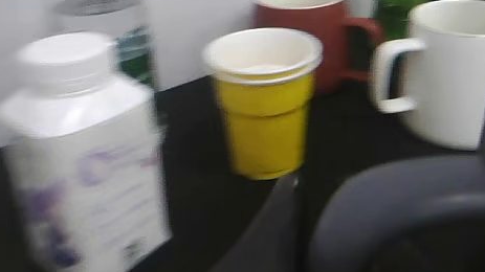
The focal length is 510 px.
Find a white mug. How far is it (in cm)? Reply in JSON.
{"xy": [453, 45], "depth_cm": 33.6}
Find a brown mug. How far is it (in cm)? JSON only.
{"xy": [313, 8], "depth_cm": 40.7}
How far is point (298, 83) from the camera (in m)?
0.310
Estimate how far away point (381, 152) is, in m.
0.357
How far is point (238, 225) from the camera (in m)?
0.294
